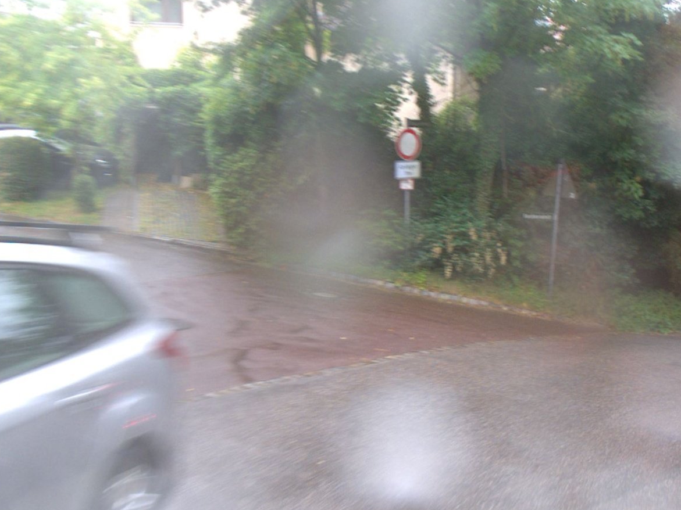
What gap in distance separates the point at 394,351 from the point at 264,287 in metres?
4.55

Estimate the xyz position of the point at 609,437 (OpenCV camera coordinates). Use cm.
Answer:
(232, 151, 798)

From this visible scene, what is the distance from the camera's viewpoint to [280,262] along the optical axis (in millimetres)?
18315

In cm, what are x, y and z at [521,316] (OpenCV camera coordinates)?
(339, 109, 1736)

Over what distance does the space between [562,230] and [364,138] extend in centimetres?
452

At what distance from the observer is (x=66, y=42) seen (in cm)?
2439

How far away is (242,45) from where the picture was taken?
1879 centimetres

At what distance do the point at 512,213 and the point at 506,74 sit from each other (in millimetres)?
2685

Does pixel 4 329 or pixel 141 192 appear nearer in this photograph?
pixel 4 329

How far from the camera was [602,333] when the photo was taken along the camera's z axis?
1714cm

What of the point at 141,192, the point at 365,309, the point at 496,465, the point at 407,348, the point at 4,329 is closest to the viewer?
the point at 4,329

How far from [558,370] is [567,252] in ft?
26.9

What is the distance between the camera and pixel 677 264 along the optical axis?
2232cm

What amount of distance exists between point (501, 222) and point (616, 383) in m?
7.39

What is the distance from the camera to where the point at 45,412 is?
132 inches

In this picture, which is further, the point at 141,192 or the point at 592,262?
the point at 141,192

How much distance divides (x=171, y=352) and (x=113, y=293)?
502 millimetres

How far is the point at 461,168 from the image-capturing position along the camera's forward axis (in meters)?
18.7

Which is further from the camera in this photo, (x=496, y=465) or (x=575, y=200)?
(x=575, y=200)

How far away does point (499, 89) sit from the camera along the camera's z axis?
59.1 feet

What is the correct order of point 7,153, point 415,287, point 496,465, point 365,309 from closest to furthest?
point 496,465 < point 365,309 < point 415,287 < point 7,153

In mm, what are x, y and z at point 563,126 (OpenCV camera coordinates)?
(4739, -2607, 19720)

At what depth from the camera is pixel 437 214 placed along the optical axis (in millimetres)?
19322
